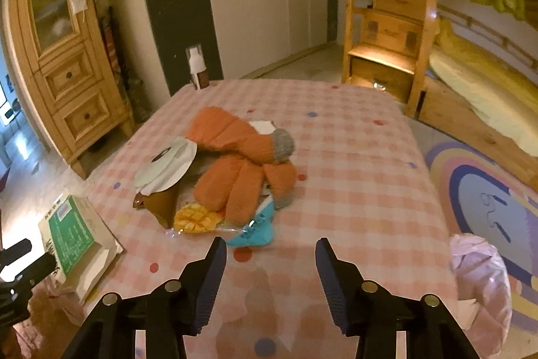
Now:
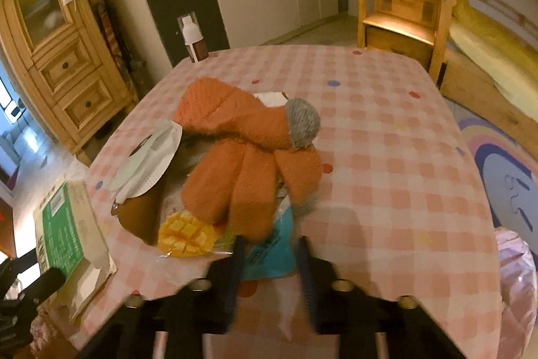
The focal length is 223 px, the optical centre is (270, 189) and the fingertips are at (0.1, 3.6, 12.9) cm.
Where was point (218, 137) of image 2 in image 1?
[223, 153]
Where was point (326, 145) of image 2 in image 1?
[301, 161]
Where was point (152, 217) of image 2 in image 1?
[170, 207]
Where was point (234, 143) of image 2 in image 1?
[235, 158]
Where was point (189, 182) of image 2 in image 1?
[200, 183]
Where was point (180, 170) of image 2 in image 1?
[192, 175]
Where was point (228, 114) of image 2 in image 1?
[231, 137]
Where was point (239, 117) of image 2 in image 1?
[239, 140]
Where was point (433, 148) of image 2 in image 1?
[387, 162]
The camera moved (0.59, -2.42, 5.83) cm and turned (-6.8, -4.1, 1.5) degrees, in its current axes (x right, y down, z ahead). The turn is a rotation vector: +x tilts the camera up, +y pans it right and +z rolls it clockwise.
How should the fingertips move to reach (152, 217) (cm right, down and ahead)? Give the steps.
Same point in image 1: (170, 207)
Lens distortion: too large to triangulate
Depth ≈ 14.3 cm
Right of the camera ≈ -8.5 cm
Down from the camera ≈ 2.0 cm
From the fingertips = (right, down, depth) - fingertips = (-8.5, 2.0, 14.3) - (0.1, 3.6, 12.9) = (-8.6, -1.6, 1.4) cm
If I closed now, would that point be between the fingertips? no
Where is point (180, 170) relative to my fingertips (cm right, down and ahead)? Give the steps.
Same point in image 1: (192, 175)
Lens distortion: small
With the camera's turn undone = (192, 175) rotated by (6.8, 4.1, -1.5) degrees = (208, 151)
Parallax in x = 208 - 180 = 28 px
Pixels from centre = 208 - 270 = -62 px
Depth = (focal length × move right - pixels from centre × move ahead) / parallax = (223 × 0.59 - (-62) × 5.83) / 28 = (131.57 - (-361.46)) / 28 = 493.03 / 28 = 17.6 cm
Right of the camera ≈ -7.6 cm
Down from the camera ≈ -1.6 cm
From the fingertips = (right, down, depth) - fingertips = (-7.6, -1.6, 17.6) - (0.1, 3.6, 12.9) = (-7.7, -5.2, 4.7) cm
If I closed now, would that point be between the fingertips? no
